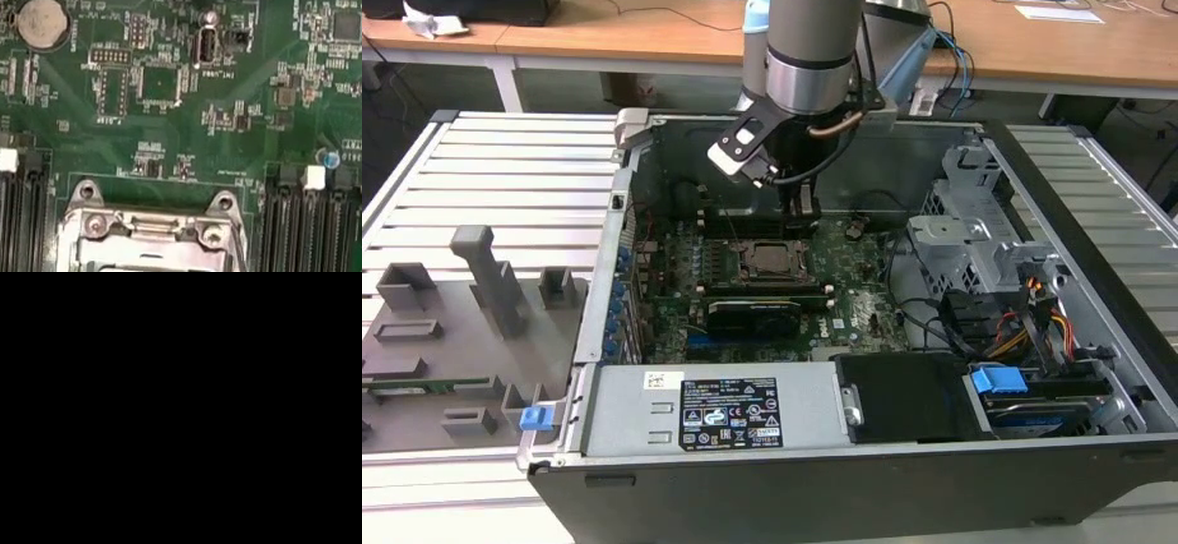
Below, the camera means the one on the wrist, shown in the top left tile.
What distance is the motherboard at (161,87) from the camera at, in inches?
7.9 in.

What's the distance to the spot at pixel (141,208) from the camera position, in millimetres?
201 mm.

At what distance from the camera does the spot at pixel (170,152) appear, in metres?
0.203 m.

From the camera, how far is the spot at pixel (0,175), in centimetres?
19.0 cm.

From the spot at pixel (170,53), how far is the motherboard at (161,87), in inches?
0.6 in.

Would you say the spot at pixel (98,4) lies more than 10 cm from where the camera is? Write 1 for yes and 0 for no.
1

